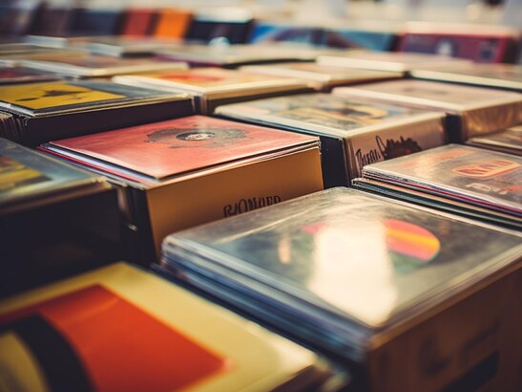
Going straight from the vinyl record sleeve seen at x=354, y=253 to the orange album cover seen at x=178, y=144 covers 0.37 meters.
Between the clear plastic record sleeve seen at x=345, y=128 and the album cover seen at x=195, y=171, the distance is 0.29 meters.
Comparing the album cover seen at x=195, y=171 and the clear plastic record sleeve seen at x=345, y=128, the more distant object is the clear plastic record sleeve.
